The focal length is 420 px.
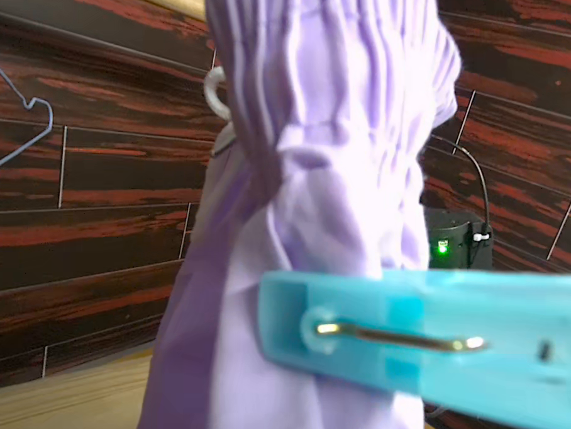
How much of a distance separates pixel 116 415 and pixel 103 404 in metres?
0.03

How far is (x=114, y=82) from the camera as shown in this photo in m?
0.65

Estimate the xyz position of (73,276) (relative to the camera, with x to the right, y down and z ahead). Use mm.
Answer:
(-326, 95, 709)

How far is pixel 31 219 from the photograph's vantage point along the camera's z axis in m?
0.63

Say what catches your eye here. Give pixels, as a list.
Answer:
- light blue clothespin (505, 352)

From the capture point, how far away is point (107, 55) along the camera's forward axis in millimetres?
630

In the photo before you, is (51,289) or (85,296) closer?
(51,289)

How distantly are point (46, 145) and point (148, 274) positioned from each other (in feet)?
0.94

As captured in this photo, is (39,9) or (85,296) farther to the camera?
(85,296)

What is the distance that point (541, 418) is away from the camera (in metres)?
0.06

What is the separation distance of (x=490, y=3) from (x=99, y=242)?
761 millimetres

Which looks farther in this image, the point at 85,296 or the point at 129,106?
the point at 85,296

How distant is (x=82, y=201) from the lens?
67.4 centimetres

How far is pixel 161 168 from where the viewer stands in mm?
759

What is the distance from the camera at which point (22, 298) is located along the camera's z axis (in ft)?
2.16

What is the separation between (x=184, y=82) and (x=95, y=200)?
0.23 meters

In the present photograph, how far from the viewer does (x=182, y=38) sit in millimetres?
703

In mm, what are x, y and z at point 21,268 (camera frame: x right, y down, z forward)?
(-365, 75, 644)
